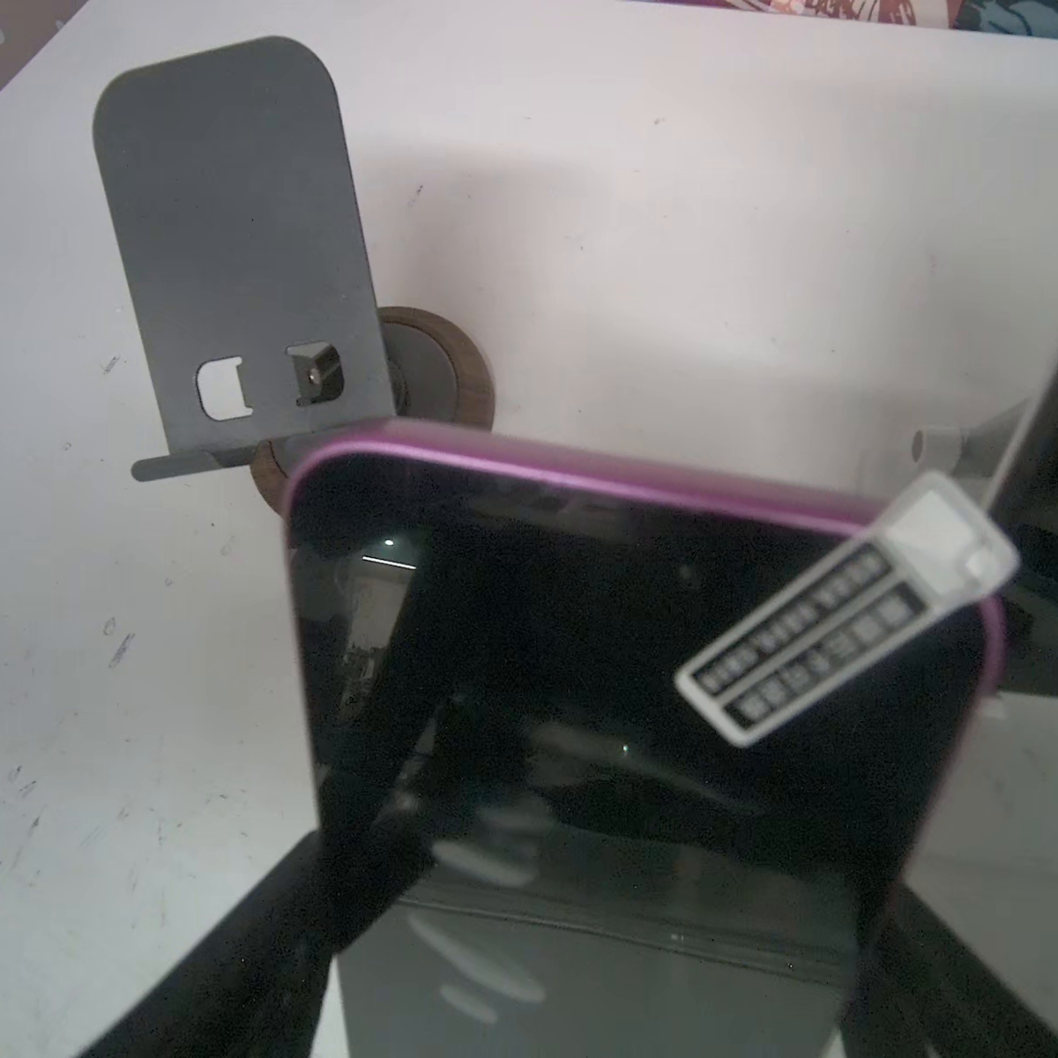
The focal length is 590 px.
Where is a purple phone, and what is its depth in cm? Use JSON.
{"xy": [519, 945], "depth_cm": 8.3}
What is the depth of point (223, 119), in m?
0.154
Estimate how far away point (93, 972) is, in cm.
16.8
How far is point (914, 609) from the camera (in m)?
0.054
